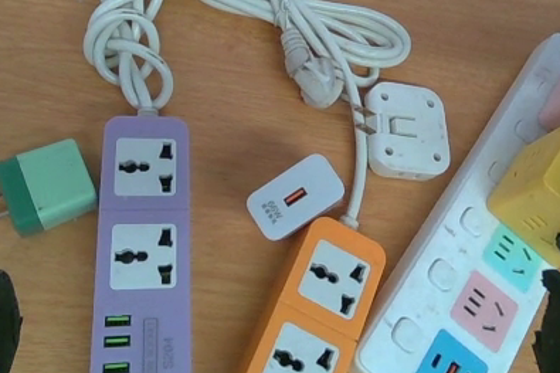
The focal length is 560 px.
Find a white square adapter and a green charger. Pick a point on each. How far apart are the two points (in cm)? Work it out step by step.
White square adapter: pixel (308, 189), depth ≈ 29.8 cm
Green charger: pixel (46, 187), depth ≈ 29.8 cm
Offset across the image ≈ 14.1 cm
Depth offset = 29.8 − 29.8 = 0.0 cm
Distance = √(offset across the image² + depth offset²) = √(14.1² + 0.0²) = 14.1 cm
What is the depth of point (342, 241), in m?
0.318
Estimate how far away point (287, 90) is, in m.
0.388
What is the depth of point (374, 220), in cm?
36.0
